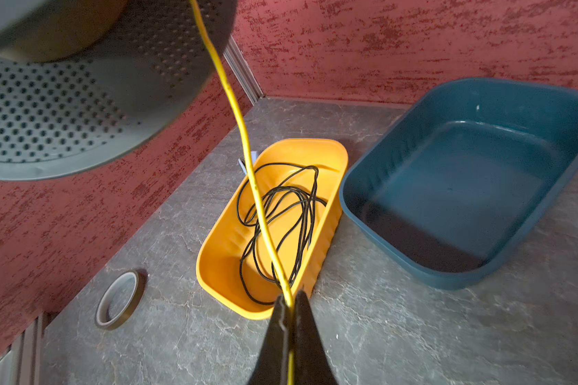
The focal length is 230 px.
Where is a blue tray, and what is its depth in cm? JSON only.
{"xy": [448, 191], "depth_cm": 29.1}
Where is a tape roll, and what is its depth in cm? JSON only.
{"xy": [106, 323], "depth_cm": 39.5}
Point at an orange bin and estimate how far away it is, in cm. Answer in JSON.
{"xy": [320, 152], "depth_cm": 37.3}
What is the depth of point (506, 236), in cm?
23.7
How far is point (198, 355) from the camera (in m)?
0.308
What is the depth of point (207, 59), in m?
0.122
